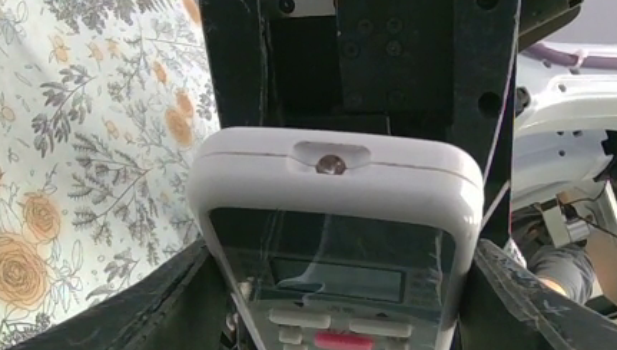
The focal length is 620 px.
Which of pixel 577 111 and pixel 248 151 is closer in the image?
pixel 248 151

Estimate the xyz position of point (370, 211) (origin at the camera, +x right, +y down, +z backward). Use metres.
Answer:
(0.011, 0.006, -0.103)

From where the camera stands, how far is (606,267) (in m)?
1.109

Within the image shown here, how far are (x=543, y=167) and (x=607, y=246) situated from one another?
2.220ft

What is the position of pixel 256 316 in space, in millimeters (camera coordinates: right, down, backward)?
(-11, 31, -139)

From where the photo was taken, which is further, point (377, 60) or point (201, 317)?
point (377, 60)

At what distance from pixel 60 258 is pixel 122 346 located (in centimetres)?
30.7

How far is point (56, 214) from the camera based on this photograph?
1.232 ft

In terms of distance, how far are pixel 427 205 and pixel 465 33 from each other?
4.28 inches

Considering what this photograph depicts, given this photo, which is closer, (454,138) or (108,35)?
(454,138)

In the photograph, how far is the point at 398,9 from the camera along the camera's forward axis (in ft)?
0.675

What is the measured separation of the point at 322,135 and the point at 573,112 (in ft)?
1.111

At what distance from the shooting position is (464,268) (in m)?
0.115

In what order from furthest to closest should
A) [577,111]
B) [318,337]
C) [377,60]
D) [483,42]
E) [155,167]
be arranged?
[155,167]
[577,111]
[377,60]
[483,42]
[318,337]

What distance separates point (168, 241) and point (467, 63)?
13.11 inches

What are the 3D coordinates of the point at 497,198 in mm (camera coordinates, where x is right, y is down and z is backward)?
(68, 8, -216)

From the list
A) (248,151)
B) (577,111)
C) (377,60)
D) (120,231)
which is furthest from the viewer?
(120,231)

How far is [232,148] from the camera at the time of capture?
0.352ft

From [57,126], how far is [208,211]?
1.098 feet

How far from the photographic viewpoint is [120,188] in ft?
1.463

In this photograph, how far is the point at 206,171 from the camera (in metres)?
0.106

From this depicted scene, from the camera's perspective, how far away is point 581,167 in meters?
0.492

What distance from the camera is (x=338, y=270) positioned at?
4.67 inches
